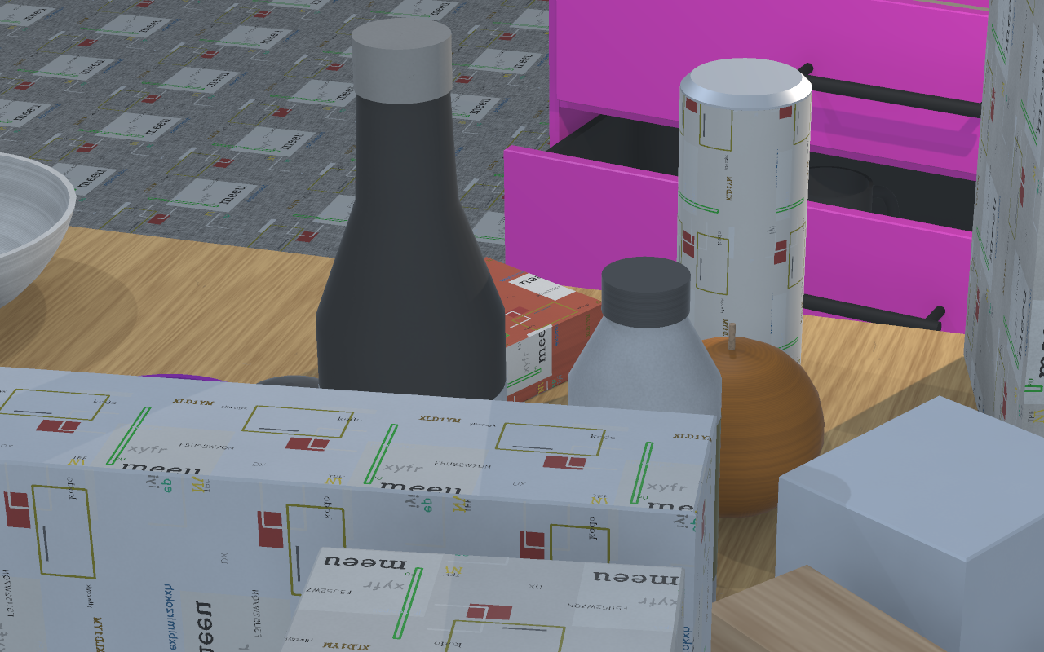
(1) Is pixel x=1022, y=530 out past 40 cm from the camera? Write 1 for yes and 0 for no.
Solution: 1
(2) How long would a straight line from the can near x=745, y=198 to pixel x=382, y=473 be? Give it in cm. Round it.
Solution: 37 cm.
(3) How much distance separates the camera from the can near x=745, y=198? Give it in cm. Round it.
Solution: 99 cm.
